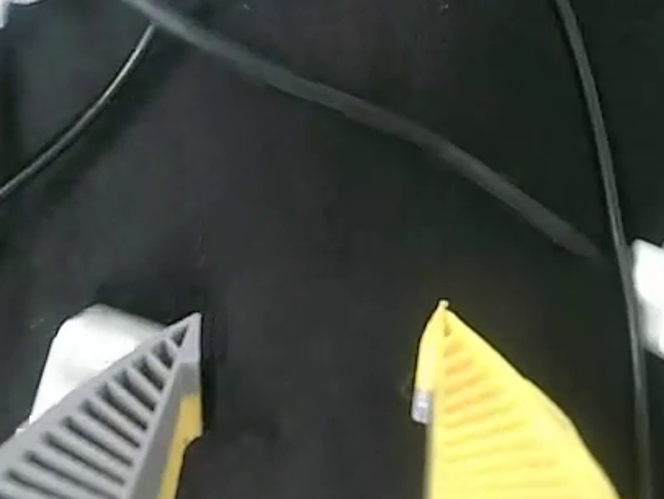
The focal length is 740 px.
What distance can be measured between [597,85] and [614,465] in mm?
82

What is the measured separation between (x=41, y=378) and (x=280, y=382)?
0.178 feet

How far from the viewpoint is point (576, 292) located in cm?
16.9

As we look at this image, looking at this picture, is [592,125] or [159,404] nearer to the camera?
[159,404]

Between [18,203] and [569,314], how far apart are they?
4.88 inches

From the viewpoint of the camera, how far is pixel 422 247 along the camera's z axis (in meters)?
0.17

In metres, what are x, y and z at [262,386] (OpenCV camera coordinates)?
(-0.016, 0.031, 0.168)

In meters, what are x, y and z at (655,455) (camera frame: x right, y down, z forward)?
(0.069, 0.045, 0.173)

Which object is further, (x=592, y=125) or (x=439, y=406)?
(x=592, y=125)

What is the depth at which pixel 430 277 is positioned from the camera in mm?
167

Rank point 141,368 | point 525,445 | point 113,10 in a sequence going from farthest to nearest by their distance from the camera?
point 113,10 → point 141,368 → point 525,445

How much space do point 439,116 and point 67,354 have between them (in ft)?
0.31

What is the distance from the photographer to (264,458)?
0.17 m

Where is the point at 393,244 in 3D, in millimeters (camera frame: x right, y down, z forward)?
(13, -1, 166)

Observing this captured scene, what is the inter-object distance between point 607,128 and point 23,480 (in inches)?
5.31

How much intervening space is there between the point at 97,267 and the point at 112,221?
0.01 m

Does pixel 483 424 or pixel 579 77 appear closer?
pixel 483 424

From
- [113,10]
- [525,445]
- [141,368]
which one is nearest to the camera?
[525,445]

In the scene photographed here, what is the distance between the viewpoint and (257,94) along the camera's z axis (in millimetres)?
162

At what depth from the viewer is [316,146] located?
0.16 meters

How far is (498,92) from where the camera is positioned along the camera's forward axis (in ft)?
0.54

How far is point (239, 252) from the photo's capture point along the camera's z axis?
0.17 metres

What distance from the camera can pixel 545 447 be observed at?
0.09 m
